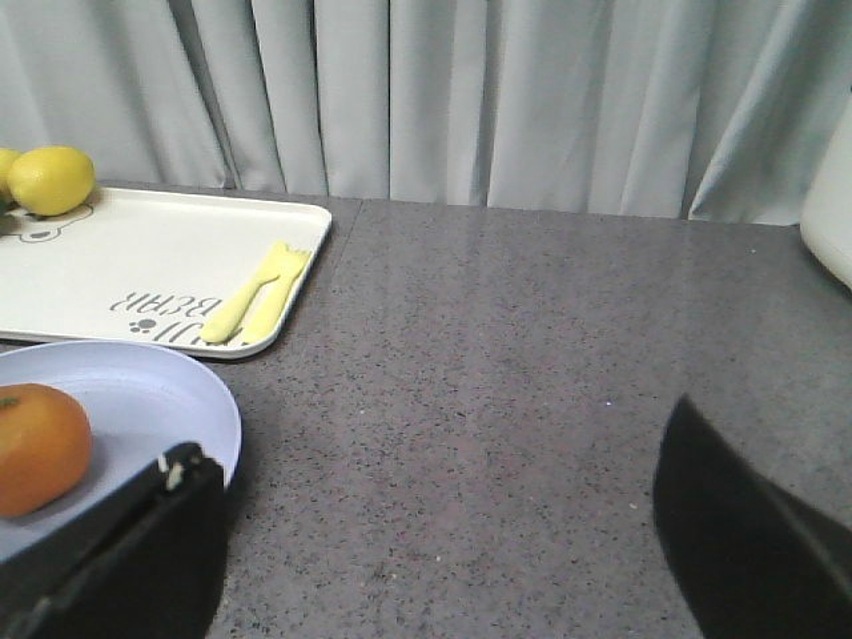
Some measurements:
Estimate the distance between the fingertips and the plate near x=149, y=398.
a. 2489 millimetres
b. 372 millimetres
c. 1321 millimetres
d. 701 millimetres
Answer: b
